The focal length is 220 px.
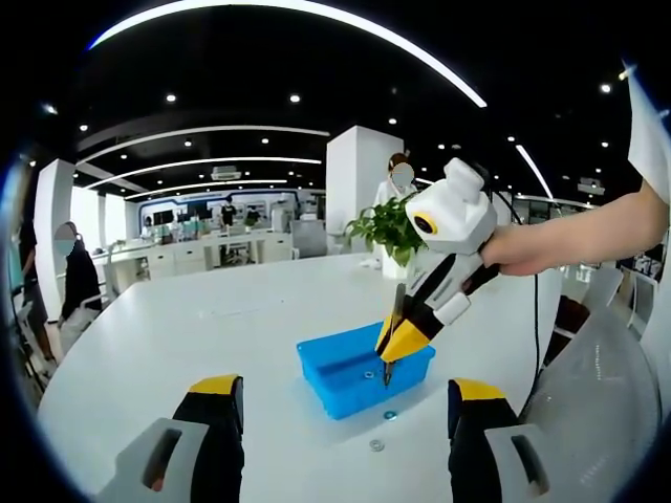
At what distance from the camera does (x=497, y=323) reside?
453 millimetres

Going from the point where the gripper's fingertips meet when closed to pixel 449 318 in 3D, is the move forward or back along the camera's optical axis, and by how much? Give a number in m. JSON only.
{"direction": "forward", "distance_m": 0.066}

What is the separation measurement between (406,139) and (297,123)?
6.249 ft

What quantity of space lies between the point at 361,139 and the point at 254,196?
2.857m

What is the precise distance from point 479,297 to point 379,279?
37.8 centimetres

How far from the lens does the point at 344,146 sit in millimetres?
3029

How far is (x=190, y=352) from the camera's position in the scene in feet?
1.080

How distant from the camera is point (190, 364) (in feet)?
0.973

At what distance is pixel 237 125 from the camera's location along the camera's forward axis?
263.1cm

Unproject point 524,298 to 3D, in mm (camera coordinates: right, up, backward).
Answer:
(639, -90, -606)

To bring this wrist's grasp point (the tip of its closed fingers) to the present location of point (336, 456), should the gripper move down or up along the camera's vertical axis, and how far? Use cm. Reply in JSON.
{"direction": "down", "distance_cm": 13.7}

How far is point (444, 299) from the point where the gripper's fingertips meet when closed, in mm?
111

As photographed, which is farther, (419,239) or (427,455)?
(419,239)

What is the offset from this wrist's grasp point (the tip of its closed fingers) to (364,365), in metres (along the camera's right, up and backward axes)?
(0.024, -0.091, -0.222)

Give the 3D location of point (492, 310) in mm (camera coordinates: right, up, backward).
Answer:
(413, -107, -528)

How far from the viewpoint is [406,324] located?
200 mm

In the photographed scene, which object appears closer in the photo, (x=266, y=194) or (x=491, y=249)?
(x=491, y=249)

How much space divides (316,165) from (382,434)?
5.312 metres

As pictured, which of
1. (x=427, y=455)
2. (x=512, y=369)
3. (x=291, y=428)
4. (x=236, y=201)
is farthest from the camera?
(x=236, y=201)

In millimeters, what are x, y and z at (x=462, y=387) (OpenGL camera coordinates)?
(58, -58, -90)

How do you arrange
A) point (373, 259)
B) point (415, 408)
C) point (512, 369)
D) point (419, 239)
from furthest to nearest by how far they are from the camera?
point (373, 259) > point (419, 239) > point (512, 369) > point (415, 408)

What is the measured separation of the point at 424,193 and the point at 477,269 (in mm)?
89

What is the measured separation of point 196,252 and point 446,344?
2.566 m

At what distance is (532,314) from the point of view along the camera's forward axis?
18.70 inches

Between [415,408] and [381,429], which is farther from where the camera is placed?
[415,408]

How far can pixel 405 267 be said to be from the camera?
817 millimetres

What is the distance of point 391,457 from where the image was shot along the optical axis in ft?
0.564
